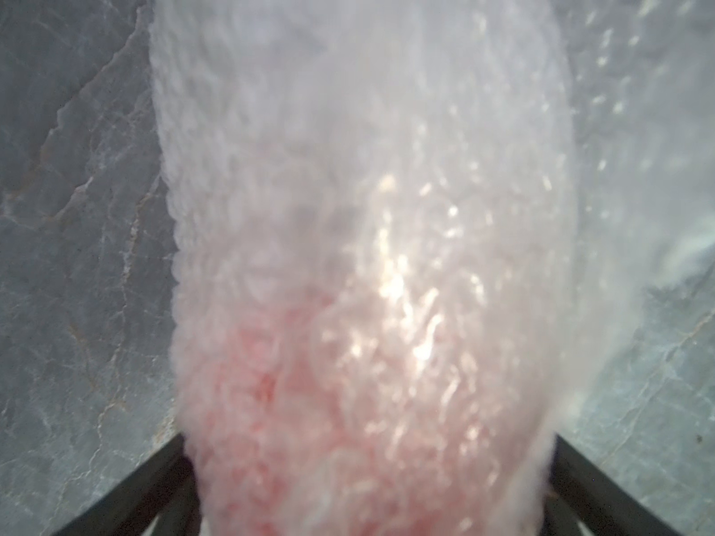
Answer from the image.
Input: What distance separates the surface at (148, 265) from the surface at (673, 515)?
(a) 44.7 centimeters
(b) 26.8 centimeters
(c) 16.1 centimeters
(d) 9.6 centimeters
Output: b
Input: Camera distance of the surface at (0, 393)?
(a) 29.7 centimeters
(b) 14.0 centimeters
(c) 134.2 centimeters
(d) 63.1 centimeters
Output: b
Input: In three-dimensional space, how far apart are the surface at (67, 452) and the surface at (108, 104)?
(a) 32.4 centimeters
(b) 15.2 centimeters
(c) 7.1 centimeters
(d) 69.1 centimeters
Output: b
